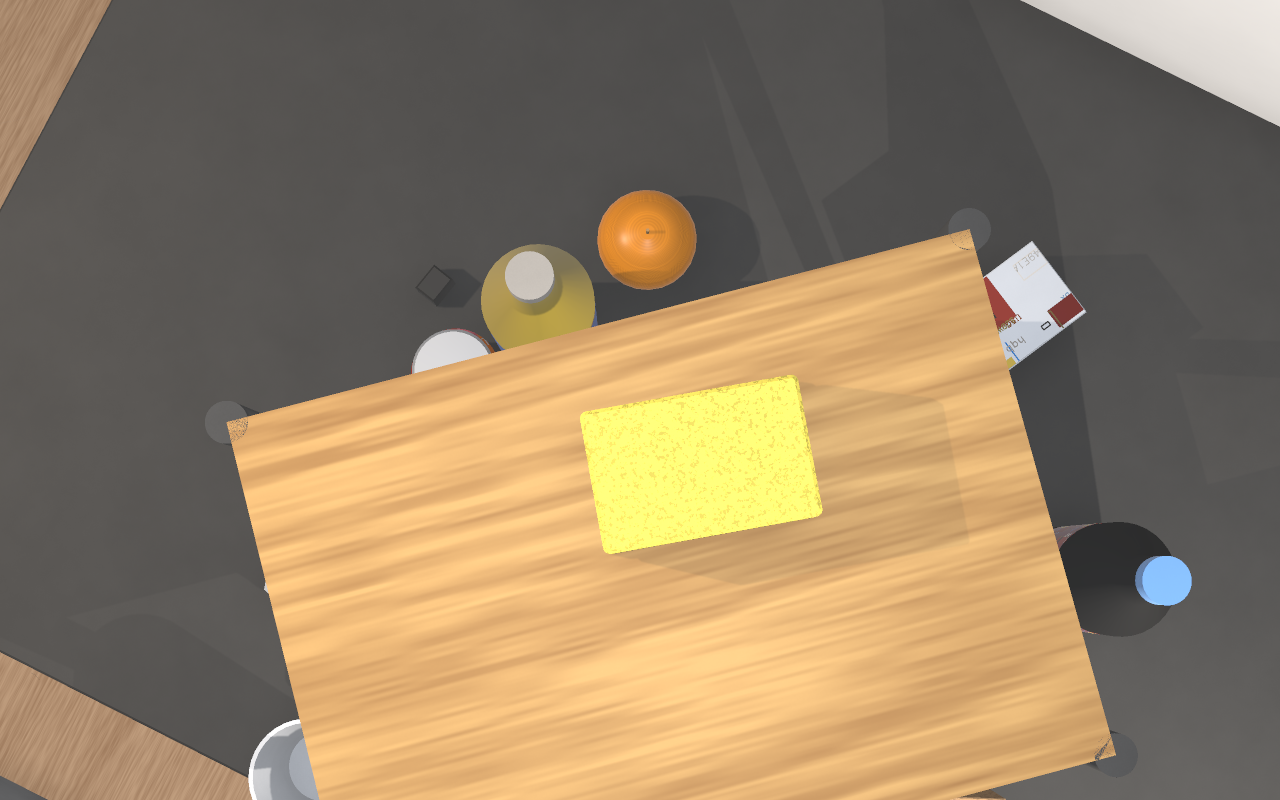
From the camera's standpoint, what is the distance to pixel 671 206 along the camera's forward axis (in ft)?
4.82

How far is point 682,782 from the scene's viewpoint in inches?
38.47

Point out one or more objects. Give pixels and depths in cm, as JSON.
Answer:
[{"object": "sponge", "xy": [700, 464], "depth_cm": 95.9}]

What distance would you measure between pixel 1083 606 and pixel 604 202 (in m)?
0.48

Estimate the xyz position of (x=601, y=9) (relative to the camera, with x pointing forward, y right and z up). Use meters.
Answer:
(1.540, -0.030, 0.302)

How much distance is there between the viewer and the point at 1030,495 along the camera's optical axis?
990 millimetres

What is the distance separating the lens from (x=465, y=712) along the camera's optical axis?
0.98 meters

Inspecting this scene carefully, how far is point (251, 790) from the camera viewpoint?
4.617 feet

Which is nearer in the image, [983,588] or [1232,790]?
[983,588]

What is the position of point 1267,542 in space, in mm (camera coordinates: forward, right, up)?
(1510, 476, -108)

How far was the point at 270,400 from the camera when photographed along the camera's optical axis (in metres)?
1.51

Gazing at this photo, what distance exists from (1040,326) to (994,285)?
0.04 m

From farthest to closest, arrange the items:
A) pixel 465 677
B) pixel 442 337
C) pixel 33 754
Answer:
pixel 33 754, pixel 442 337, pixel 465 677

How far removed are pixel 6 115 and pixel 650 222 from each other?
110.9 cm

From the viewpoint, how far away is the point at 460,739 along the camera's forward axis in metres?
0.98

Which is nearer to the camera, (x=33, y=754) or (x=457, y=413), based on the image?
(x=457, y=413)

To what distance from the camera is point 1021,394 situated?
1.52m

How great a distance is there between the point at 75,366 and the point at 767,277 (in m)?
0.53
